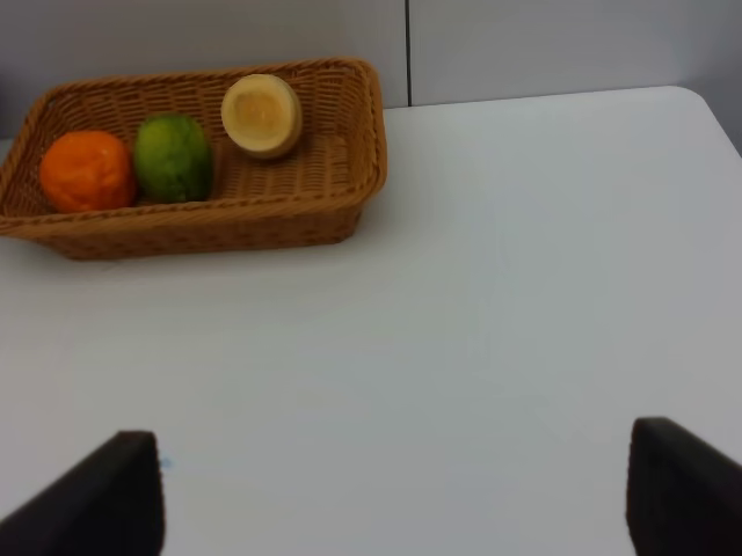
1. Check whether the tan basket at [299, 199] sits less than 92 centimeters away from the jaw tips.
yep
